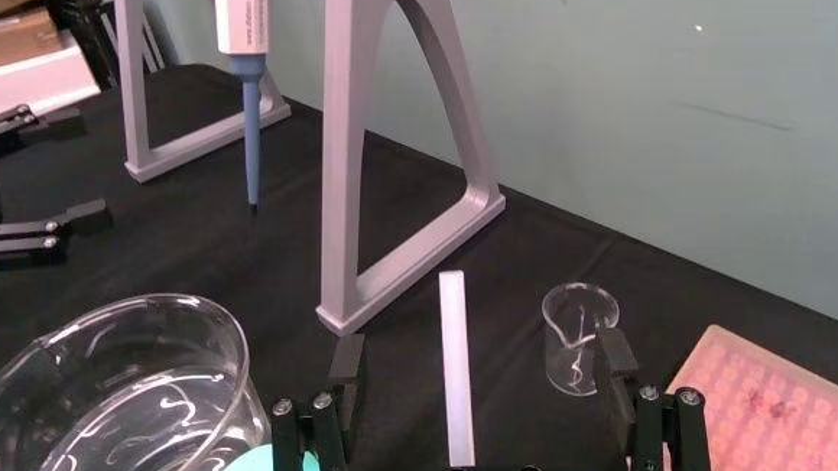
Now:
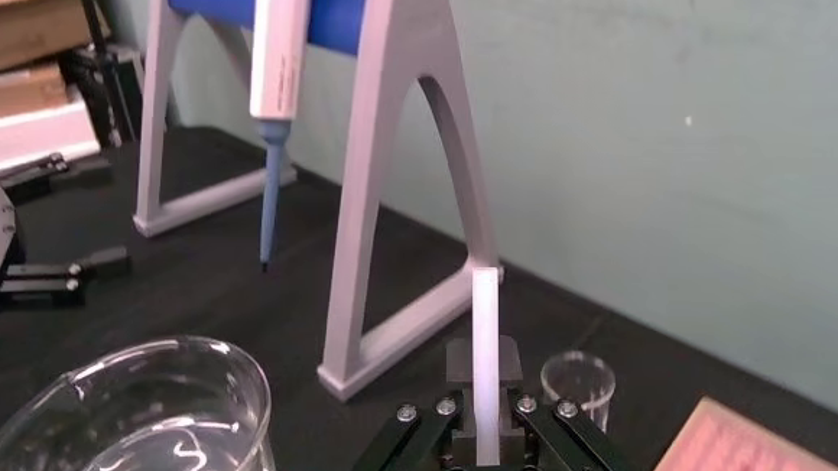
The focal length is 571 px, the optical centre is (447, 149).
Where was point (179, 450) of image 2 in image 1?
[167, 403]
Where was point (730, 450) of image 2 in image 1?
[738, 376]
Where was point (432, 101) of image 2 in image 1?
[415, 24]
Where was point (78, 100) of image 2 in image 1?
[72, 44]
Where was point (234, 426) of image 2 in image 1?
[218, 377]
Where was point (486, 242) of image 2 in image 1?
[484, 170]
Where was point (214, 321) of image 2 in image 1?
[209, 266]
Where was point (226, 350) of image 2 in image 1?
[198, 305]
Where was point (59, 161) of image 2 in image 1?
[27, 113]
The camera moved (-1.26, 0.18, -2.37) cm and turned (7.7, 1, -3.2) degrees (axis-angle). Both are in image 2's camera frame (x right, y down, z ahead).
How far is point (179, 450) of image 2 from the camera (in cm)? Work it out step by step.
Same point in image 1: (167, 403)
Lens distortion: small
Corrected for the turn = (167, 403) rotated by (-7.7, -1, 3.2) degrees = (117, 486)
Disparity in x = 117 - 179 = -62 px
Pixels from centre = 117 - 447 = -330 px
Depth = (focal length * move right - pixels from centre * move ahead) / disparity = (571 * (-1.26) - (-330) * (-2.37)) / (-62) = (-719.46 - 782.1) / (-62) = -1501.56 / (-62) = 24.2 cm
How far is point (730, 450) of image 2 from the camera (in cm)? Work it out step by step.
Same point in image 1: (738, 376)
Lens distortion: small
Corrected for the turn = (738, 376) rotated by (-7.7, -1, 3.2) degrees = (729, 485)
Disparity in y = 485 - 450 = 35 px
Pixels from centre = 485 - 149 = 336 px
Depth = (focal length * move down - pixels from centre * move ahead) / disparity = (571 * 0.18 - 336 * (-2.37)) / 35 = (102.78 - (-796.32)) / 35 = 899.1 / 35 = 25.7 cm
